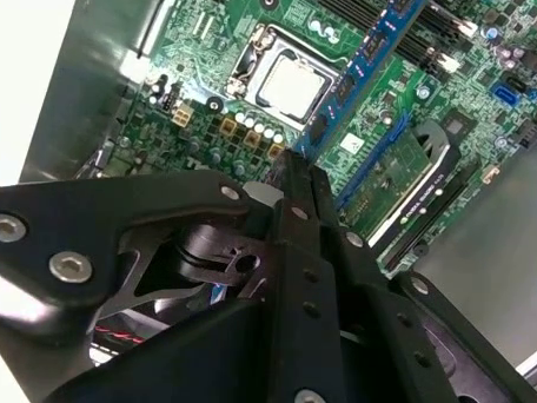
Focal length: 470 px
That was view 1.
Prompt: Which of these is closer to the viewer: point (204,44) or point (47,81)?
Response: Point (47,81).

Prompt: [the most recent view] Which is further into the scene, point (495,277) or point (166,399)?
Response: Point (495,277).

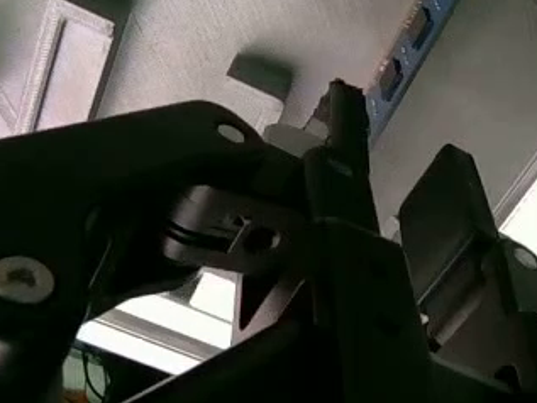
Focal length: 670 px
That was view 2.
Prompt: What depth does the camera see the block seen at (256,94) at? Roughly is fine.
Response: 179 mm.

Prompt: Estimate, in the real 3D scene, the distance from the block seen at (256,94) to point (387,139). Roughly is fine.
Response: 42 mm.

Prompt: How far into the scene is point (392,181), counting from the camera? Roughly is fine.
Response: 202 mm.

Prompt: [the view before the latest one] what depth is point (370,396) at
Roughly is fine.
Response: 83 mm.

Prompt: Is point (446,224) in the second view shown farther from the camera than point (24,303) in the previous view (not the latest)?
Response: Yes.

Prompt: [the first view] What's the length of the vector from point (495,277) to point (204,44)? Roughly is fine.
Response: 228 mm.

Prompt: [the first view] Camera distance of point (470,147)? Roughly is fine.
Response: 319 mm.

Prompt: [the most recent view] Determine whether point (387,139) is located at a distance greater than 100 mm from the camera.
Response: Yes.

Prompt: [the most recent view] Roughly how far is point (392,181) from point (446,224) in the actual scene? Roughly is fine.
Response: 67 mm.

